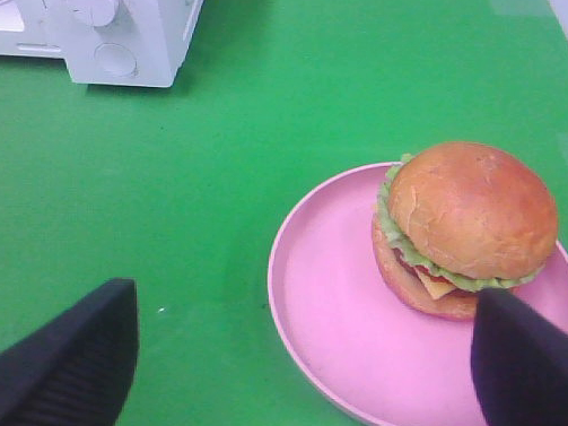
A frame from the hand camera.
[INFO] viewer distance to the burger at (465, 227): 32.4 centimeters
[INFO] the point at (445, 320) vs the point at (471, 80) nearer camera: the point at (445, 320)
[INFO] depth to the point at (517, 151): 48.1 centimeters
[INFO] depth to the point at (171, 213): 44.2 centimeters
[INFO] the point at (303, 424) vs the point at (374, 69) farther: the point at (374, 69)
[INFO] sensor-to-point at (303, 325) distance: 37.7 centimeters
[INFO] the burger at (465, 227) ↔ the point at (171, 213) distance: 22.6 centimeters
